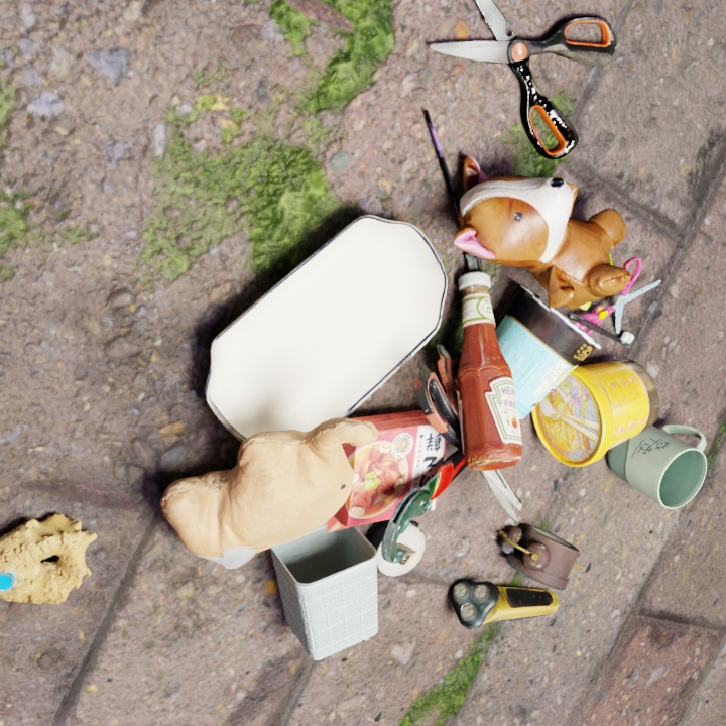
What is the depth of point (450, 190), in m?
0.936
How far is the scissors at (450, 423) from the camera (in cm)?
98.6
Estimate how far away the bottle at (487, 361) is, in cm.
95.4
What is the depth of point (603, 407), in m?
1.037
